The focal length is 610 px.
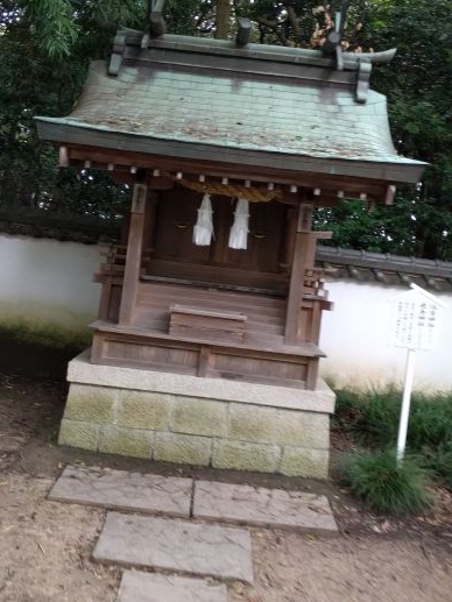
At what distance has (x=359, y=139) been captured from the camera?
5.41m

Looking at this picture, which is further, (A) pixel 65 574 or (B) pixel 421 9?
(B) pixel 421 9

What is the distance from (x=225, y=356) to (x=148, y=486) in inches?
51.7

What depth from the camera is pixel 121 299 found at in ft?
18.4

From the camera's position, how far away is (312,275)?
5.69m

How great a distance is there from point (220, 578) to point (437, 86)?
8141mm

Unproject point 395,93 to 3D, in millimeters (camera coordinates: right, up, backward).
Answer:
(2627, 3217, -9208)

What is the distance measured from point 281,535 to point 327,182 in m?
2.74

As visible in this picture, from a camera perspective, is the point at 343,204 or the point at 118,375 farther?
the point at 343,204

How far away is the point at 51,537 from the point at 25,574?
451 mm

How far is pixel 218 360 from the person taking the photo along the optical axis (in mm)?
5617

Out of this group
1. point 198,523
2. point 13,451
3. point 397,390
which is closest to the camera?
point 198,523

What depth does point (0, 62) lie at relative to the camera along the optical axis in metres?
9.52

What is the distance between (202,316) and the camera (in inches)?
216

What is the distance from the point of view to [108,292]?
578 cm

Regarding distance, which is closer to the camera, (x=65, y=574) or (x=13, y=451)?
(x=65, y=574)

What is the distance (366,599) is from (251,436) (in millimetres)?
1858

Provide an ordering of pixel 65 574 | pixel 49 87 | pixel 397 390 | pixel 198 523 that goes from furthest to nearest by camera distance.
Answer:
1. pixel 49 87
2. pixel 397 390
3. pixel 198 523
4. pixel 65 574

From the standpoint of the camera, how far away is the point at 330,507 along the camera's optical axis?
16.4ft

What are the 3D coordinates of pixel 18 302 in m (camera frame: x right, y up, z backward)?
(-2.64, -0.01, -7.62)

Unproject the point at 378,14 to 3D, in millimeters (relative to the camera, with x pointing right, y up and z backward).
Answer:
(2582, 4860, -9943)

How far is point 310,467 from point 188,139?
9.92 ft

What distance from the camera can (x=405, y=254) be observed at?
9.52 meters
